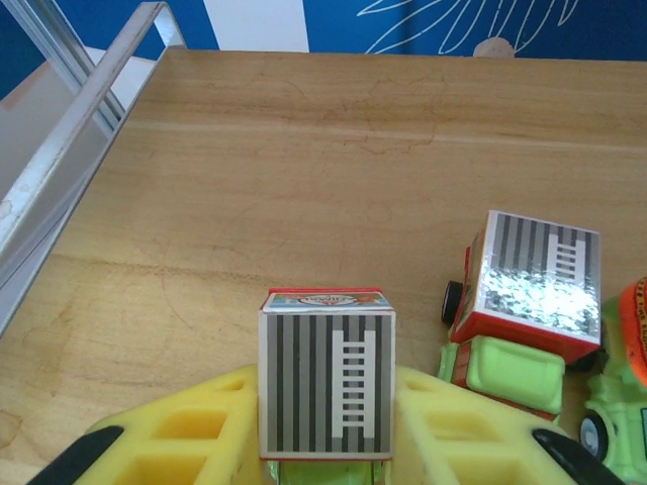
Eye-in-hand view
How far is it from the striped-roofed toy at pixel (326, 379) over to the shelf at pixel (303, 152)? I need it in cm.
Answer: 10.8 cm
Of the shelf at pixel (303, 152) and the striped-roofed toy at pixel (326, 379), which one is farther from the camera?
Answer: The shelf
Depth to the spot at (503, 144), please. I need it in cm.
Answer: 15.5 cm
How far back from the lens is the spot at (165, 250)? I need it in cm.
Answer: 14.6 cm
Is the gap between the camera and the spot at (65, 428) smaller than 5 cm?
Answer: No
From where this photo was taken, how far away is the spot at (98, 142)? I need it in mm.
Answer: 692 mm
